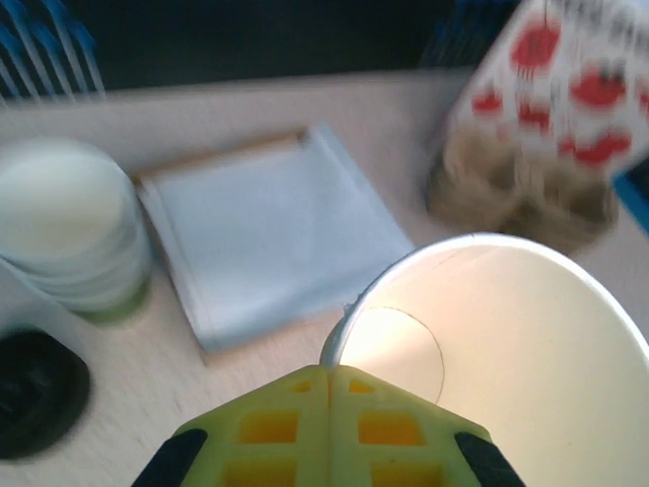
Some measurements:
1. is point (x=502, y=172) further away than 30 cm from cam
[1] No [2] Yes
[2]
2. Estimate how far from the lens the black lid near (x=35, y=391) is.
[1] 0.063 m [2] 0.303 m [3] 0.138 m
[2]
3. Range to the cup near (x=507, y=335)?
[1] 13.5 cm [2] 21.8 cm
[1]
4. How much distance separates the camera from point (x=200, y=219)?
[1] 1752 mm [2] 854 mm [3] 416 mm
[3]
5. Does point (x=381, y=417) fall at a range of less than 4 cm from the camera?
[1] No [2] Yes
[1]
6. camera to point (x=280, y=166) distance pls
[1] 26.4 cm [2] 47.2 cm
[2]
